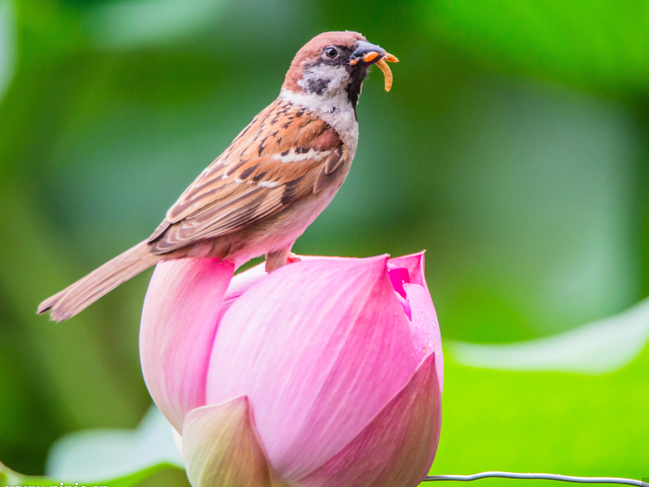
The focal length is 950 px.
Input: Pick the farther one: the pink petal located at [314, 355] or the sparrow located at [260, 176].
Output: The sparrow is further.
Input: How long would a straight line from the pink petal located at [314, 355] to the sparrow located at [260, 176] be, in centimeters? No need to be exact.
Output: Somewhere around 7 cm.
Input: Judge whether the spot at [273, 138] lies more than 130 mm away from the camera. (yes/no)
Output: Yes
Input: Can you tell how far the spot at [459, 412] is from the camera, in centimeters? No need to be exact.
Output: Somewhere near 39 cm.
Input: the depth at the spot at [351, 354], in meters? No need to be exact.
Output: Estimated at 0.25 m.
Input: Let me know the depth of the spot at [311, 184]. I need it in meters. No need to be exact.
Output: The depth is 0.31 m.
